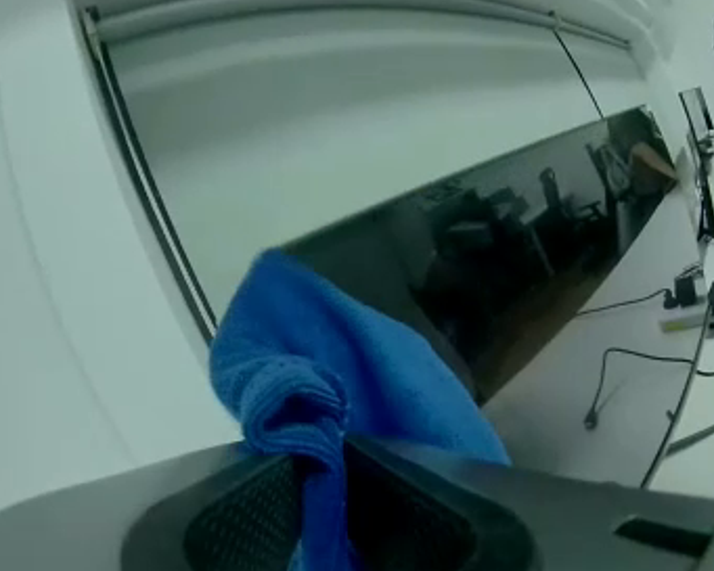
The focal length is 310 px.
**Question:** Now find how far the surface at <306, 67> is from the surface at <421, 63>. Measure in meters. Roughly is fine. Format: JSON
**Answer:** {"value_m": 0.33}

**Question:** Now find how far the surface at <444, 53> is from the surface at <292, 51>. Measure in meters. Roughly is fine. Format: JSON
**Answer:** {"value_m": 0.46}

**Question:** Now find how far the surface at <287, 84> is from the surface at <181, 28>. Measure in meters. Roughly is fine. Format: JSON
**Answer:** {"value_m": 0.25}

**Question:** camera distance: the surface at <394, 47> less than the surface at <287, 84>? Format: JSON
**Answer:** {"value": false}

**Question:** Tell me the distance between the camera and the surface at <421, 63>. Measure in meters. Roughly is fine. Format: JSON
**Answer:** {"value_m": 0.70}

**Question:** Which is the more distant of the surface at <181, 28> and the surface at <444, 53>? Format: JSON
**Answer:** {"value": "surface at <444, 53>"}

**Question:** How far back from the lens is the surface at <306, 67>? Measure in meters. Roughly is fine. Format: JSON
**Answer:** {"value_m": 0.56}

